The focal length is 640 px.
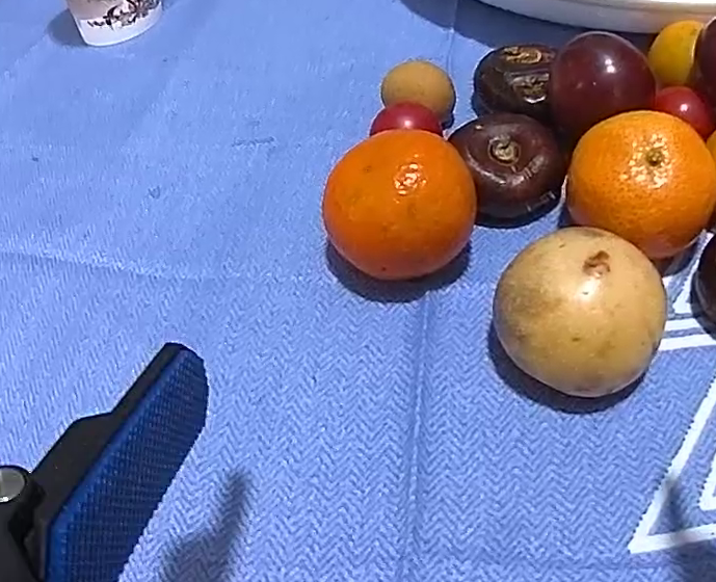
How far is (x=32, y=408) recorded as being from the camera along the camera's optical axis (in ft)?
0.605

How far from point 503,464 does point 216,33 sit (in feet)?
0.861

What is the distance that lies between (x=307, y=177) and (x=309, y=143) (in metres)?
0.019

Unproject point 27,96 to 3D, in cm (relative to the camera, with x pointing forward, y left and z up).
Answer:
(29.9, 18.1, 9.3)

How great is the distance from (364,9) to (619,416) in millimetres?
246

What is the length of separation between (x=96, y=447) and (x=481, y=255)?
0.145m

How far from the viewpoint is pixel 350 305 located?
0.648 ft

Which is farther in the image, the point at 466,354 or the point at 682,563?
the point at 466,354

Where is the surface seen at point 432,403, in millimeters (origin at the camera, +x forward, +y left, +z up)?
(173, -20, -31)

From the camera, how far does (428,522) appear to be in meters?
0.151

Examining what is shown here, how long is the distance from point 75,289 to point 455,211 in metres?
0.136

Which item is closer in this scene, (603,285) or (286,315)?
(603,285)

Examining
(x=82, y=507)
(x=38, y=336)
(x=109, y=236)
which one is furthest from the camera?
(x=109, y=236)

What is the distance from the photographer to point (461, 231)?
0.183m

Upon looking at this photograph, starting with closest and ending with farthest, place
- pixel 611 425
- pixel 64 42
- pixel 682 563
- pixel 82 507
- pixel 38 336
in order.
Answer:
pixel 82 507 → pixel 682 563 → pixel 611 425 → pixel 38 336 → pixel 64 42

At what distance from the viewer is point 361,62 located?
0.921 ft

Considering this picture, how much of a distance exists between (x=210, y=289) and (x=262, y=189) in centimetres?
4.8

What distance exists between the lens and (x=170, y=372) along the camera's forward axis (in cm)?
10.5

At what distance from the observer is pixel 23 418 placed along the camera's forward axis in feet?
0.599

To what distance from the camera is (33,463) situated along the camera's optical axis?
173 millimetres

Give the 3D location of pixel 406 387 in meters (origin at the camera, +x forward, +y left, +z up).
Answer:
(0.177, -0.013, -0.027)

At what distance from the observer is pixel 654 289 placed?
150 millimetres
